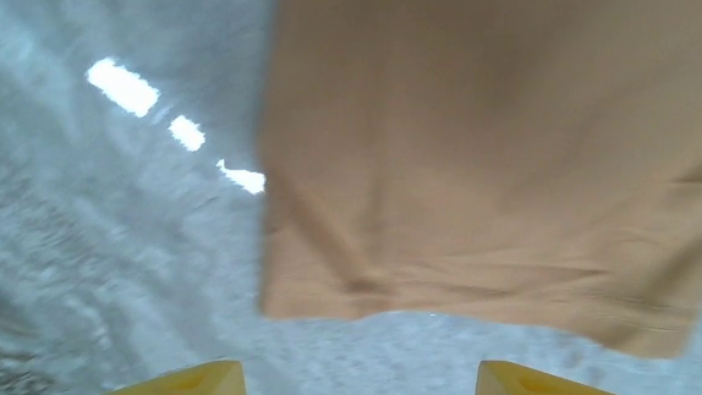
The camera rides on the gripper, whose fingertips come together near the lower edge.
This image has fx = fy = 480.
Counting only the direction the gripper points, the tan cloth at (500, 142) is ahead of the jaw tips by 49 mm.
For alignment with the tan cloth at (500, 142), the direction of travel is right.
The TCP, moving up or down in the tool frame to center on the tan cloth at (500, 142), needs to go 34 mm up.
